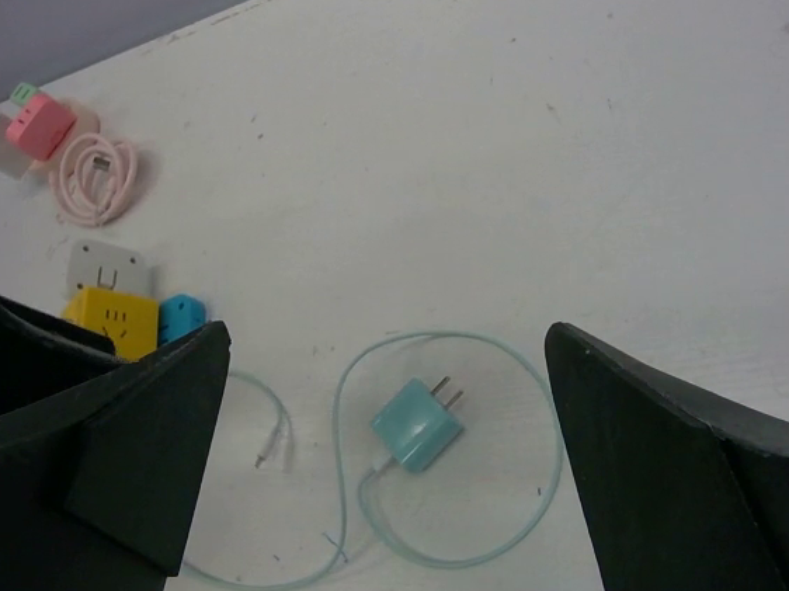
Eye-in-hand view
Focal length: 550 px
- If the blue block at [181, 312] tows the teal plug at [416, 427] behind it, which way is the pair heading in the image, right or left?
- left
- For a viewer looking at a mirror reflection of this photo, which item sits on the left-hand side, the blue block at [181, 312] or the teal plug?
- the teal plug
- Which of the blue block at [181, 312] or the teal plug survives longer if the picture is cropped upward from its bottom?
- the blue block
